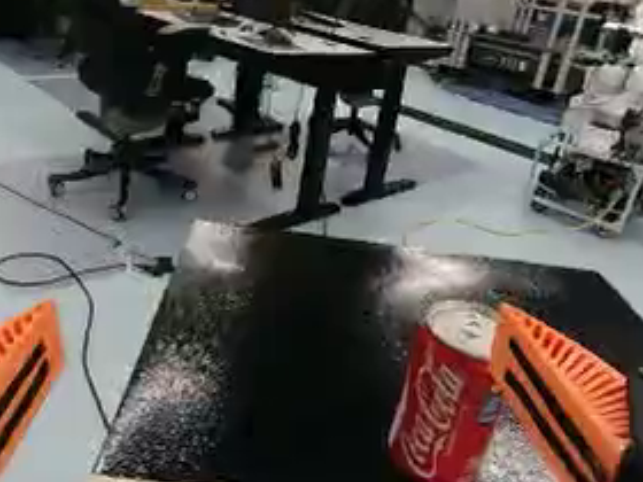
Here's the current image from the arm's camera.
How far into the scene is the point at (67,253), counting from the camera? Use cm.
about 191.2 centimeters
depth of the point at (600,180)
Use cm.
about 294.9 centimeters
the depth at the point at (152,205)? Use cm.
about 238.9 centimeters
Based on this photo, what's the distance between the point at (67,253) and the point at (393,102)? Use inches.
about 65.9 inches
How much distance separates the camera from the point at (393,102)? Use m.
about 2.721 meters
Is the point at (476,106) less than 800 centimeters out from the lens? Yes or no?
yes
